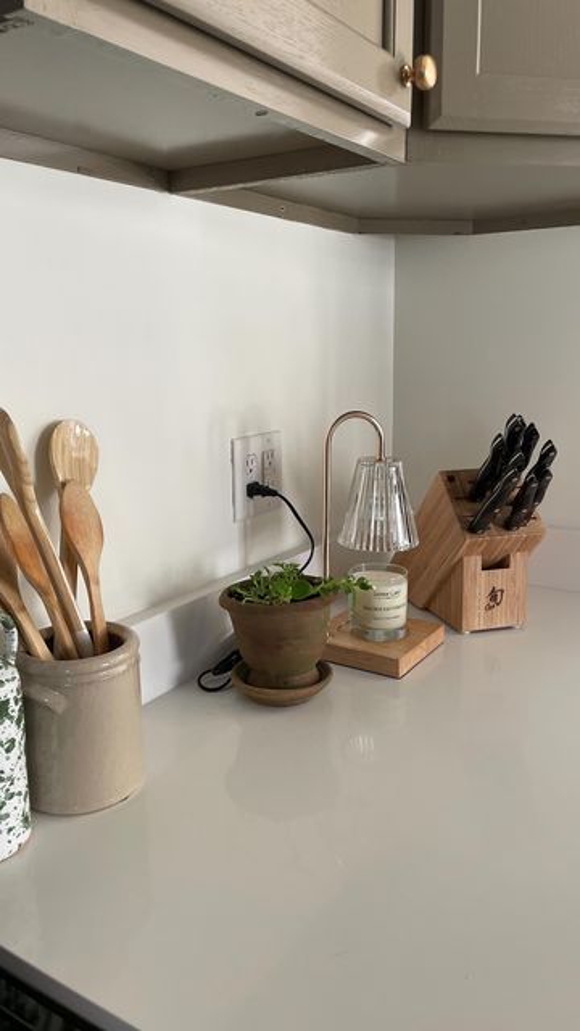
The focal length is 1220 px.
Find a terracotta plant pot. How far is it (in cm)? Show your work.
Location: (281, 640)
Endpoints: (219, 603), (321, 654)
Apparent size = √((321 − 219)² + (654 − 603)²) = 114 px
Real size ≈ 12.9 cm
Distance = focal length × real size ÷ apparent size = 1220 × 12.9 ÷ 114 = 138.1 cm
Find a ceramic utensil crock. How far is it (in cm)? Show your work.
Location: (84, 727)
Endpoints: (71, 814), (108, 624)
Apparent size = √((108 − 71)² + (814 − 624)²) = 194 px
Real size ≈ 18.6 cm
Distance = focal length × real size ÷ apparent size = 1220 × 18.6 ÷ 194 = 117.0 cm
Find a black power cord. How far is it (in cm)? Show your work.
Location: (234, 654)
Endpoints: (211, 691), (285, 498)
Apparent size = √((285 − 211)² + (691 − 498)²) = 207 px
Real size ≈ 25.2 cm
Distance = focal length × real size ÷ apparent size = 1220 × 25.2 ÷ 207 = 148.5 cm
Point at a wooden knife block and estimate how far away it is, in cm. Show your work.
Location: (468, 559)
Endpoints: (434, 480), (498, 627)
Apparent size = √((498 − 434)² + (627 − 480)²) = 160 px
Real size ≈ 21.7 cm
Distance = focal length × real size ÷ apparent size = 1220 × 21.7 ÷ 160 = 165.5 cm
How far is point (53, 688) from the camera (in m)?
1.149
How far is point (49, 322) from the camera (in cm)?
129.0
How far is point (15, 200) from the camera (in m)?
1.242
